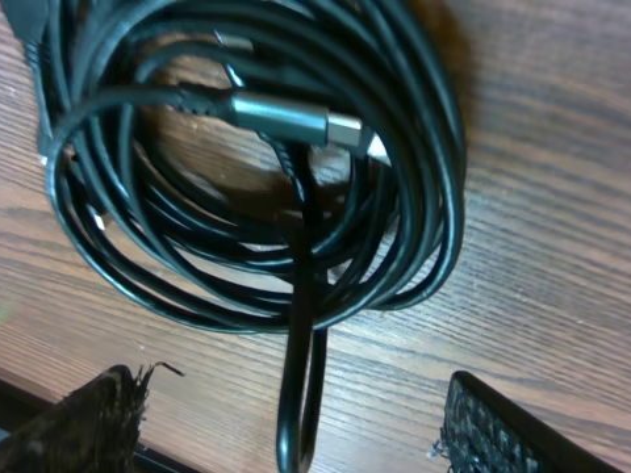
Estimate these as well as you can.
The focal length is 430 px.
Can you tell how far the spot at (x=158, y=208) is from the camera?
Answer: 13.3 centimeters
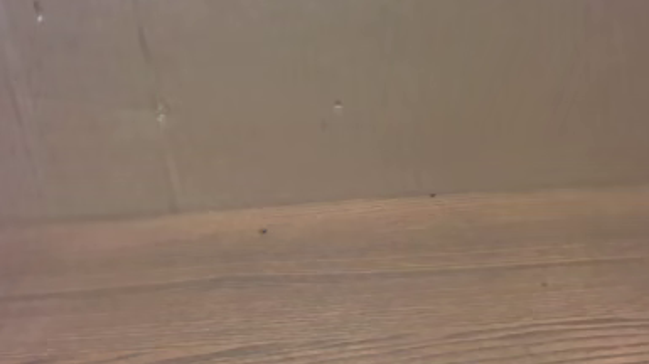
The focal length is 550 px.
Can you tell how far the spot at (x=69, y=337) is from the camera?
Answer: 43.4 centimeters
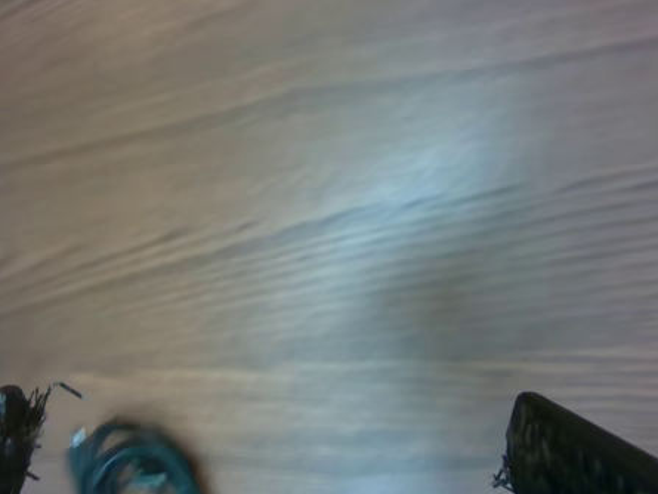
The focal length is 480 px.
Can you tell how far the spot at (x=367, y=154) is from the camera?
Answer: 37.6 centimeters
